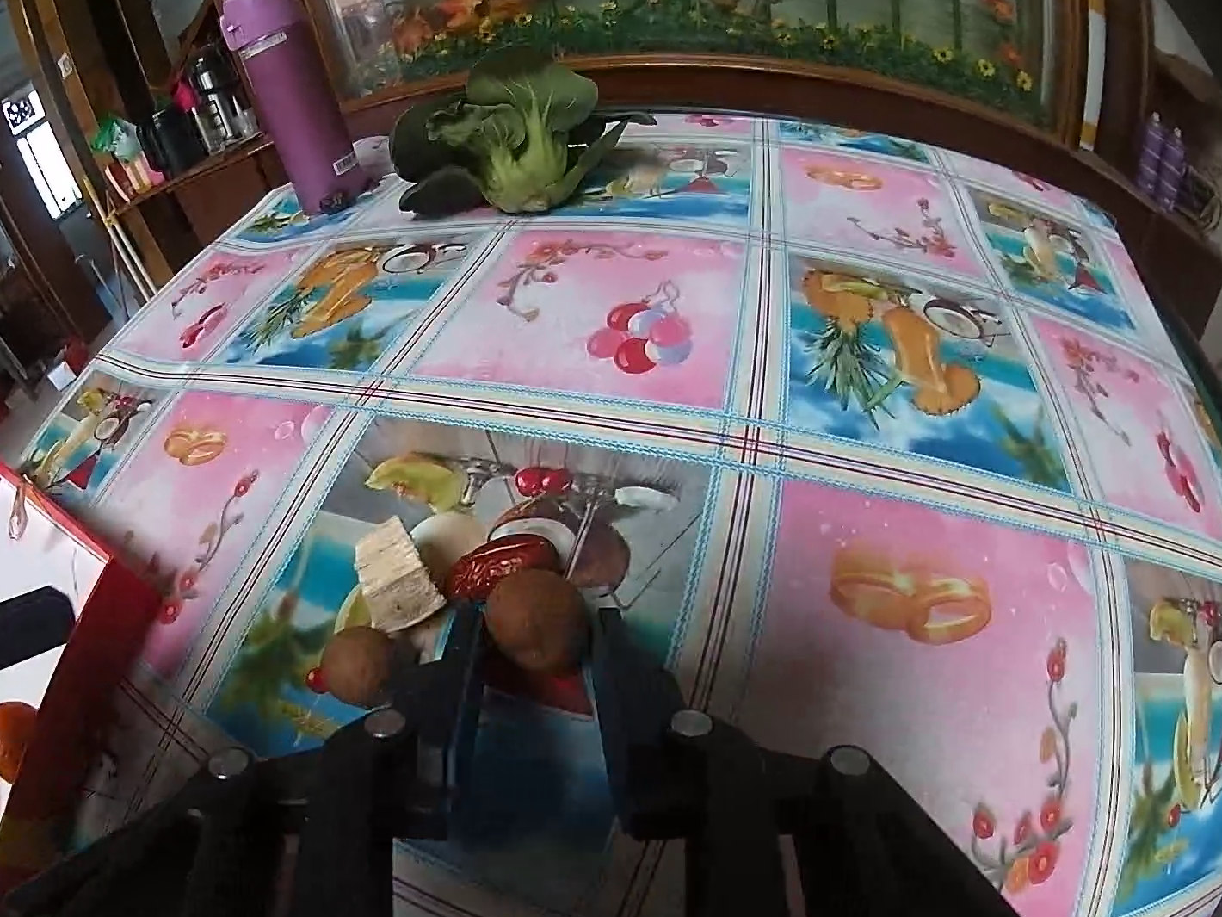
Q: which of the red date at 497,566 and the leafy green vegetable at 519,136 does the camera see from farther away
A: The leafy green vegetable
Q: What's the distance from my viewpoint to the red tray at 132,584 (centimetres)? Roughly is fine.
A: 15 cm
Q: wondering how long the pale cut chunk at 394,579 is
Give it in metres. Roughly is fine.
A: 0.03 m
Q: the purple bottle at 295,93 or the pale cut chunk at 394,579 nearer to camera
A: The pale cut chunk
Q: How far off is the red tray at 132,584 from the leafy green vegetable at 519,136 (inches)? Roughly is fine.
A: 11 in
